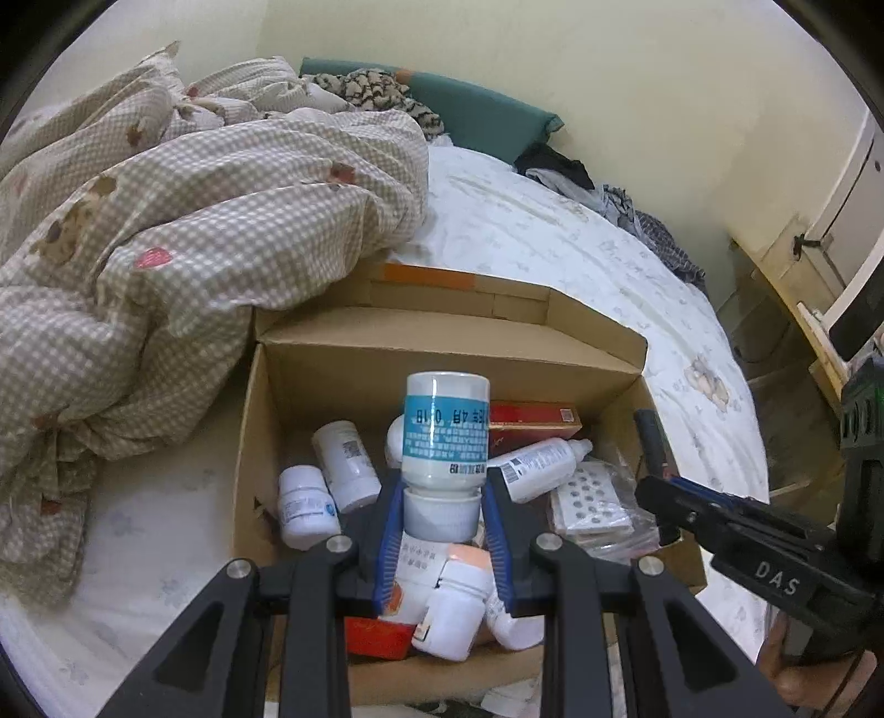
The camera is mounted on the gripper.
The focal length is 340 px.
From the camera's point of view, does the teal label need to move closer or farther to get to the cardboard box seen at (338, 357)? Farther.
Is the teal label thinner than 1 cm in width? No.
